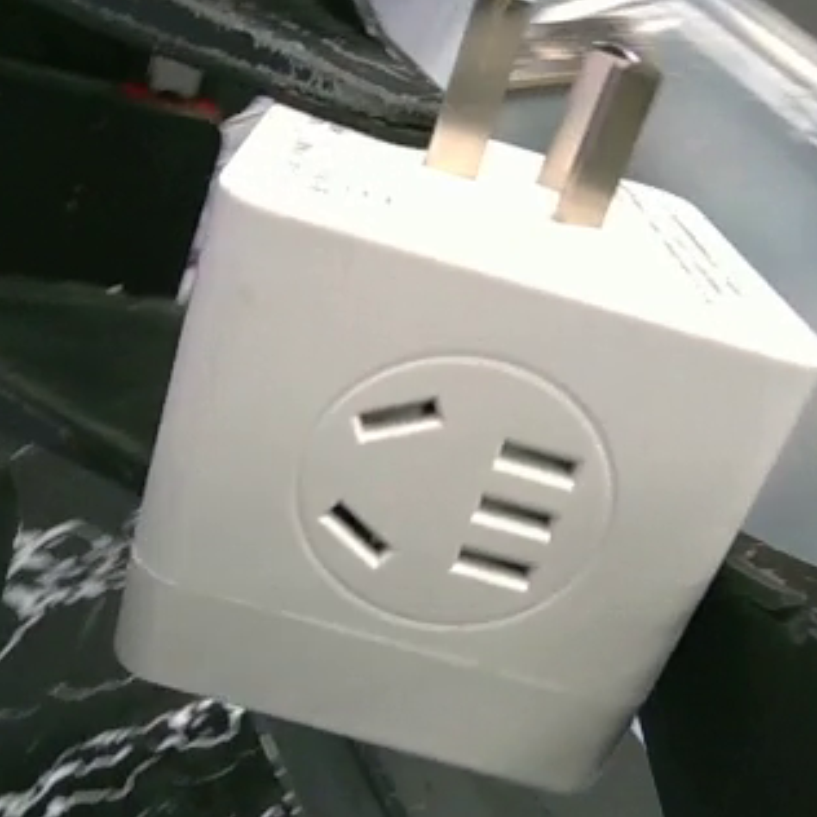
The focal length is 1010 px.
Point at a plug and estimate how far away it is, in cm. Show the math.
Pixel: (487, 394)
Endpoints: (191, 296), (777, 459)
Apparent span = sqrt((777 - 191)^2 + (459 - 296)^2) = 608 px
Actual span ≈ 5.9 cm
Distance = focal length * actual span / apparent span = 1010 * 5.9 / 608 = 9.8 cm
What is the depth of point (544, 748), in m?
0.114
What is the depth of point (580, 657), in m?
0.109
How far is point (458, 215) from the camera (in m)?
0.100
